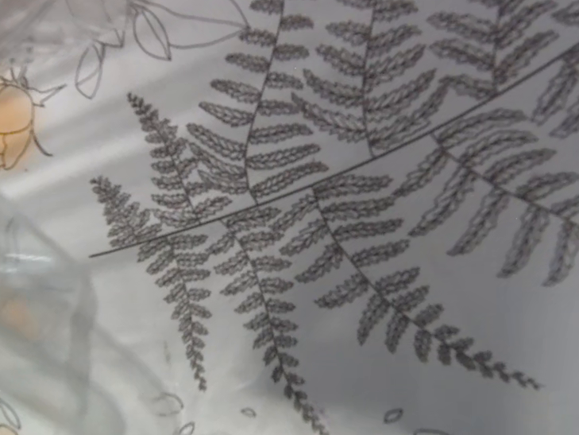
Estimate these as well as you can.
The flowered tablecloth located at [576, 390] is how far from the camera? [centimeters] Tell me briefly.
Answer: The camera is separated from the flowered tablecloth located at [576, 390] by 10.4 centimeters.
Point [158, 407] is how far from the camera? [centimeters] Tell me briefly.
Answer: The camera is separated from point [158, 407] by 12.3 centimeters.
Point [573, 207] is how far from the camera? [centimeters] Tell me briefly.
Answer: The camera is separated from point [573, 207] by 9.9 centimeters.
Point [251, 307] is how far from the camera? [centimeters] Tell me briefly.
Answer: The camera is separated from point [251, 307] by 11.5 centimeters.
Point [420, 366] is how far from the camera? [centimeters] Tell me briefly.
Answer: The camera is separated from point [420, 366] by 11.0 centimeters.
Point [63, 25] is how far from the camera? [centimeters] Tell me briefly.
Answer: The camera is separated from point [63, 25] by 11.3 centimeters.
